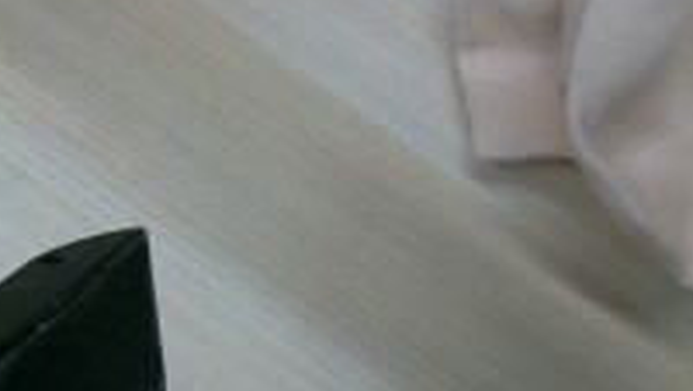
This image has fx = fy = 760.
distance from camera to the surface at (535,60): 15.9 centimetres
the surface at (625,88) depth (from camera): 15.1 centimetres
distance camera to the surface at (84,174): 17.0 centimetres
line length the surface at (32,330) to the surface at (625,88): 12.2 centimetres
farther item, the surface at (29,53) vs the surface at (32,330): the surface at (29,53)
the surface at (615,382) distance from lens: 14.9 centimetres
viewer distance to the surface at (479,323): 15.5 centimetres
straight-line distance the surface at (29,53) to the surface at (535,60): 11.0 centimetres
